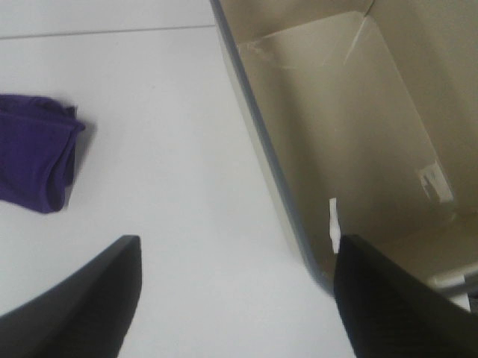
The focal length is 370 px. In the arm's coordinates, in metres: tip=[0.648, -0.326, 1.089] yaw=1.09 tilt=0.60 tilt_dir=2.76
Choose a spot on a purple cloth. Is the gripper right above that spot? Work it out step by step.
Purple cloth: pixel (40, 130)
Where the gripper would land: (250, 257)
Error right in the image ~ -0.249 m
Error up in the image ~ 0.148 m
Image right, in the arm's axes = (cos(yaw), sin(yaw)) = (cos(1.09), sin(1.09)) = (0.462, 0.887)
Image up, in the arm's axes = (-sin(yaw), cos(yaw)) = (-0.887, 0.462)
Move = error right * image right + error up * image up = -0.249 * (0.462, 0.887) + 0.148 * (-0.887, 0.462) = (-0.246, -0.152) m
New position = tip + move = (0.648, -0.326) + (-0.246, -0.152) = (0.402, -0.478) m
Length of the move = sqrt((-0.246)**2 + (-0.152)**2) = 0.289 m
Lined up (within 0.02 m)? 0.289 >= 0.02, so no
